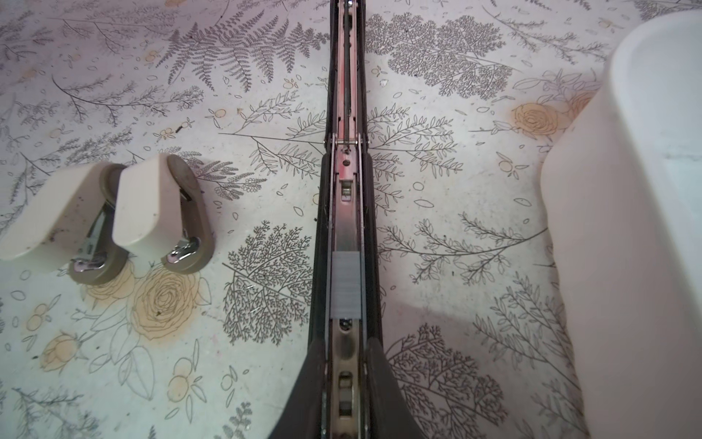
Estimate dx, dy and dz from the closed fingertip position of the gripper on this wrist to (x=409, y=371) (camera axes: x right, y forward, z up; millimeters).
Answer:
(30, 21, -19)

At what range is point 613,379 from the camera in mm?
85

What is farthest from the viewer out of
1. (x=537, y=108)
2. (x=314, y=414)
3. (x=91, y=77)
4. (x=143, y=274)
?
(x=91, y=77)

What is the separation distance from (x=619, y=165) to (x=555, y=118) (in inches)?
3.97

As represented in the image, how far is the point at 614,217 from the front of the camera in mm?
86

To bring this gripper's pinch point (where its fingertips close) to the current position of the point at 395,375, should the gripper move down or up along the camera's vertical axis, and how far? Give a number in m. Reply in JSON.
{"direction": "down", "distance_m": 0.020}

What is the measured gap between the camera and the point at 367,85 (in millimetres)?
189

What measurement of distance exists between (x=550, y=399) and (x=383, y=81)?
19.9 cm

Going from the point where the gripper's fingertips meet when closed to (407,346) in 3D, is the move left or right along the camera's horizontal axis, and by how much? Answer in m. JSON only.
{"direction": "right", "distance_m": 0.031}

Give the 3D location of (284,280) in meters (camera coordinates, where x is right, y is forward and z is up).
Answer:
(-0.034, 0.136, -0.035)

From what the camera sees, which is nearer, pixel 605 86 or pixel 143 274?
pixel 605 86

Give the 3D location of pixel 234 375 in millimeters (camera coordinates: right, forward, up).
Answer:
(-55, 120, -74)

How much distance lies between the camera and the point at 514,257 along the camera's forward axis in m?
0.13

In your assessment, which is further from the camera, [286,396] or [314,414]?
[286,396]

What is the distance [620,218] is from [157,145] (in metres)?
0.26

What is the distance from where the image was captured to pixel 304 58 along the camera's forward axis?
206mm

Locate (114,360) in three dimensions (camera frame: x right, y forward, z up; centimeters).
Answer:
(-12.0, 12.7, -7.2)

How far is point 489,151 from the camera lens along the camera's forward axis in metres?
0.16

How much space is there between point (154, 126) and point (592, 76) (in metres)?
0.33

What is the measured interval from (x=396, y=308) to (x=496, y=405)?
5.5 centimetres

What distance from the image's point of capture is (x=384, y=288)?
0.427 feet

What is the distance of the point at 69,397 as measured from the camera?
122 mm

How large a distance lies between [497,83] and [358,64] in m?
0.10

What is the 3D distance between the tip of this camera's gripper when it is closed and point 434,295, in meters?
0.06

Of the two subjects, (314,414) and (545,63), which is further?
(545,63)

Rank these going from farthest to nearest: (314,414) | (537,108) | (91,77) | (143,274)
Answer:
(91,77) > (537,108) > (143,274) > (314,414)

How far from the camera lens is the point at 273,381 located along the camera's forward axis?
0.386ft
